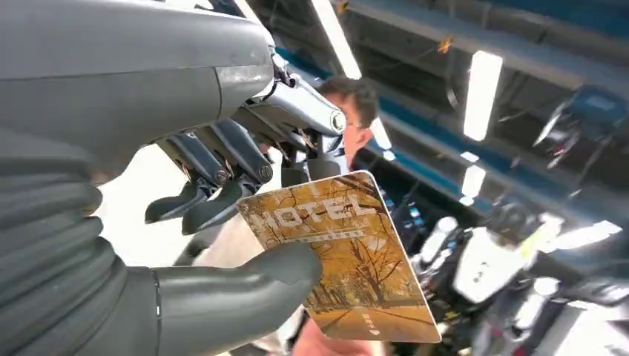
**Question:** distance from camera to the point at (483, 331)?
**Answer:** around 1.77 m

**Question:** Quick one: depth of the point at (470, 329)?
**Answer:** around 1.79 m

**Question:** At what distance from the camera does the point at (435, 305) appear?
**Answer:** around 1.89 m

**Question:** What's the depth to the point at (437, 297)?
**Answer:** around 1.89 m

